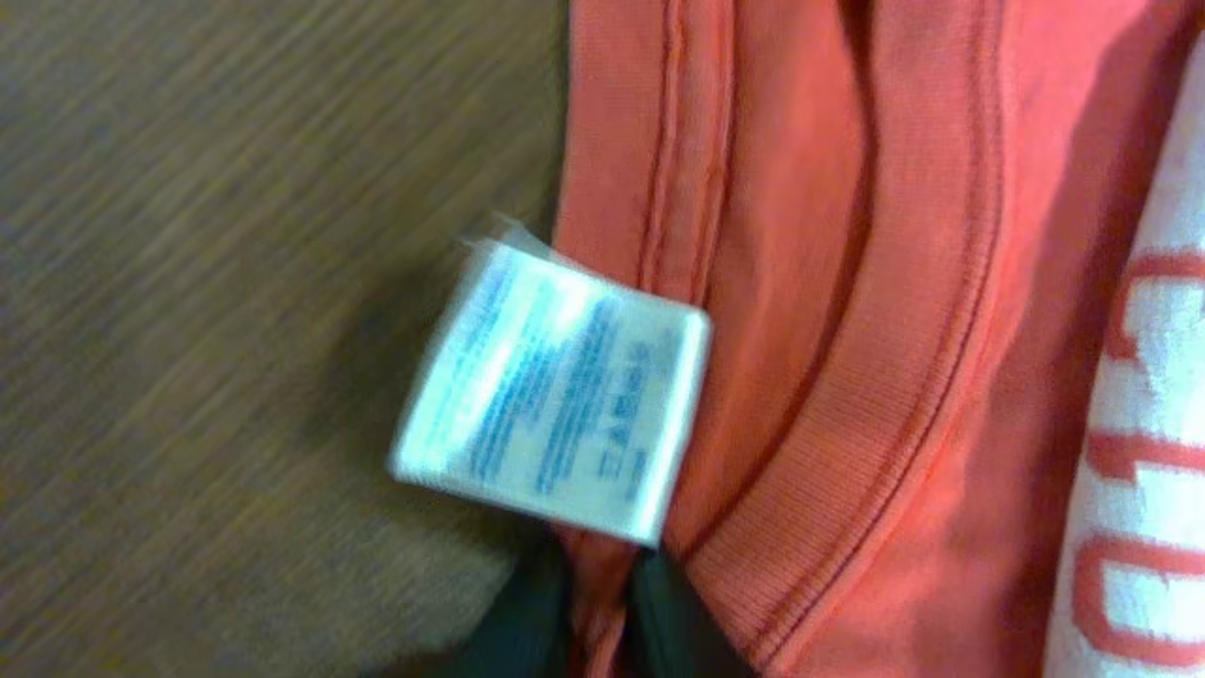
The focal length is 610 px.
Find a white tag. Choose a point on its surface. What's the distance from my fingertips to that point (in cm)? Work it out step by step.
Where the fingertips would meet: at (598, 556), depth ≈ 9.5 cm
White tag: at (550, 413), depth ≈ 7.9 cm
Forward = object depth - fingertip depth = 7.9 - 9.5 = -1.6 cm
Right of the fingertips ≈ -0.6 cm
Down from the fingertips ≈ -2.4 cm
Distance = √(forward² + right² + down²) = √((-1.6)² + (-0.6)² + (-2.4)²) = 2.9 cm
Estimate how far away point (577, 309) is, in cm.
8.2
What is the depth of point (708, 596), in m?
0.095
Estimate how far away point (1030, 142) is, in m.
0.095
